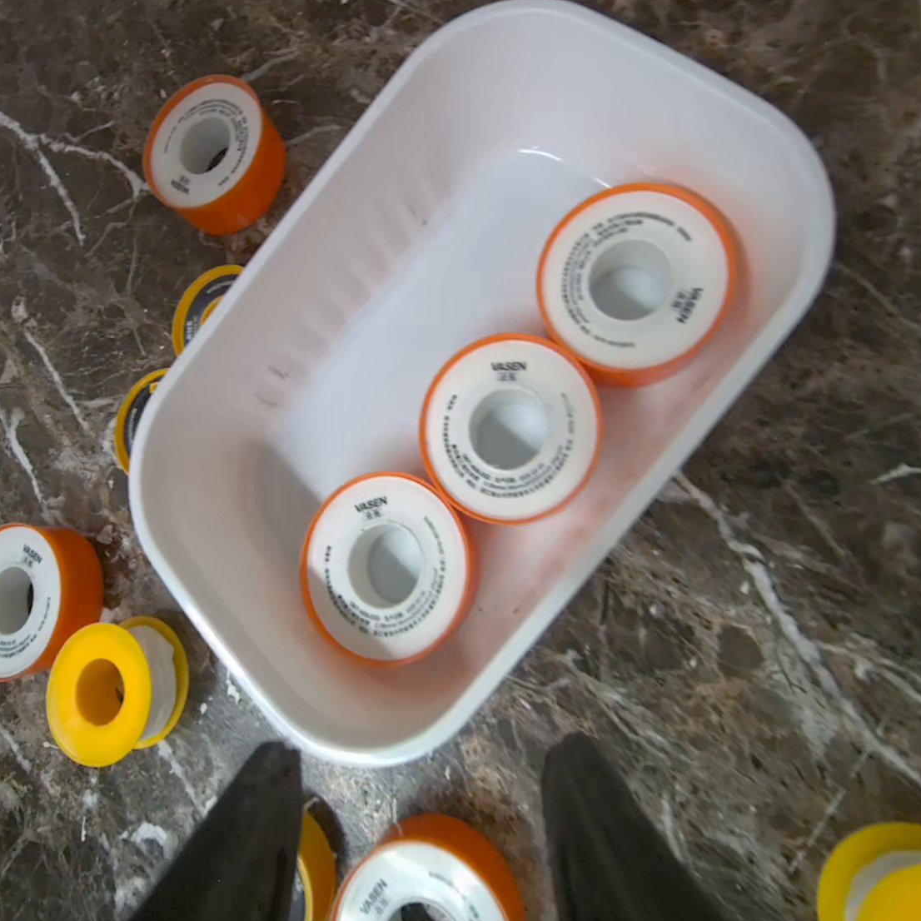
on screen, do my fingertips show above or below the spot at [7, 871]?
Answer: Above.
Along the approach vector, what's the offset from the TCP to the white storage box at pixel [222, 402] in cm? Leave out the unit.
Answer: 16
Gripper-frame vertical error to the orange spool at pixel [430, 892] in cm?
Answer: 14 down
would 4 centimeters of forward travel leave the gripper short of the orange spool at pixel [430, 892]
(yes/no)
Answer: Yes.
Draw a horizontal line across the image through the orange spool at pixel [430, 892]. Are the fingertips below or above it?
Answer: Above.
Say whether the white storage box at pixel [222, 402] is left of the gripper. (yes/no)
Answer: Yes.
